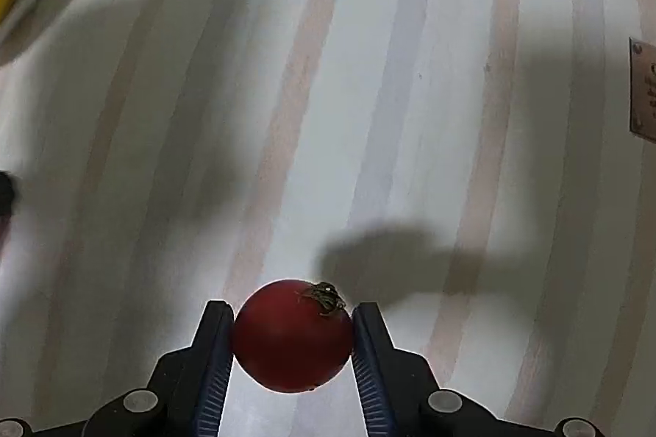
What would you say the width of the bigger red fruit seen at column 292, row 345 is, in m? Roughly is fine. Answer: 0.03 metres
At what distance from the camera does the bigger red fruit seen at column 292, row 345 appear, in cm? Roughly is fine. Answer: 10 centimetres
